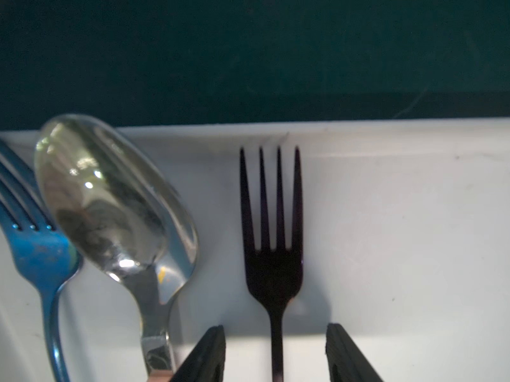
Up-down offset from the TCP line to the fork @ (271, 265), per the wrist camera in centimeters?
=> 2.4 up
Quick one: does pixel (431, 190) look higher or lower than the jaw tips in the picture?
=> higher
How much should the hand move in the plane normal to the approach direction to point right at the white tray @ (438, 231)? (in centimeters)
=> 6.7 right, 3.5 up
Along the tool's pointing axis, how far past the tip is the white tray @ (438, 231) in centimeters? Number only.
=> 1.1
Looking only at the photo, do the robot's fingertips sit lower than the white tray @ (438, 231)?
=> yes
